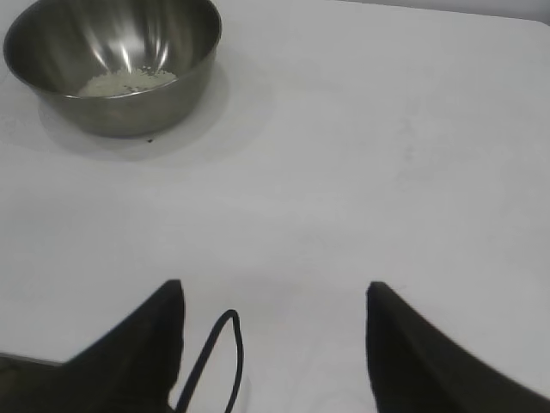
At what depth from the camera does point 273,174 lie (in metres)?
0.439

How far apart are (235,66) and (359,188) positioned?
23.5cm

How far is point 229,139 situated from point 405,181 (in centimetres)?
18.6

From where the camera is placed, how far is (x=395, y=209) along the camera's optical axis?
0.414 m

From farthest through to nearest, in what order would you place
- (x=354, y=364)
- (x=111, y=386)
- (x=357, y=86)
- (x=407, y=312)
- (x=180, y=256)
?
(x=357, y=86) → (x=180, y=256) → (x=354, y=364) → (x=407, y=312) → (x=111, y=386)

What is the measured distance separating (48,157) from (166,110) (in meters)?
0.128

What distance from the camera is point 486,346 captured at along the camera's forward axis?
0.337 m

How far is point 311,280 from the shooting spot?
367 mm

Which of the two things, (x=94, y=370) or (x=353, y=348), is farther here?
(x=353, y=348)

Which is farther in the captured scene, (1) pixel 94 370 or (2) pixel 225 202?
(2) pixel 225 202

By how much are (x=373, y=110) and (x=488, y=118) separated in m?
0.127

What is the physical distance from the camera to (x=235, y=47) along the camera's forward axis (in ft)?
1.887

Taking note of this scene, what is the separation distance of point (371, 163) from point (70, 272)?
0.968 ft

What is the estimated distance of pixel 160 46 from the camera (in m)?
0.549

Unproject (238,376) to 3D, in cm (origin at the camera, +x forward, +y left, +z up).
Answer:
(31.5, 2.8, -12.8)

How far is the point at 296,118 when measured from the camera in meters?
0.492

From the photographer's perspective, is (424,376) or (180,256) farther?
(180,256)

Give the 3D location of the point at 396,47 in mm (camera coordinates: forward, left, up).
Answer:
(581, -156, 196)

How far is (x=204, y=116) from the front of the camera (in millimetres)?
491

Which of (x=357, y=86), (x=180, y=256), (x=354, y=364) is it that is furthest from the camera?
(x=357, y=86)

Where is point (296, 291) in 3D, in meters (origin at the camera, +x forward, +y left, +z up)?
(0.360, -0.016, -0.077)

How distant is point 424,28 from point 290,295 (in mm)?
444

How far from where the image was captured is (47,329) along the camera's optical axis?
13.26 inches
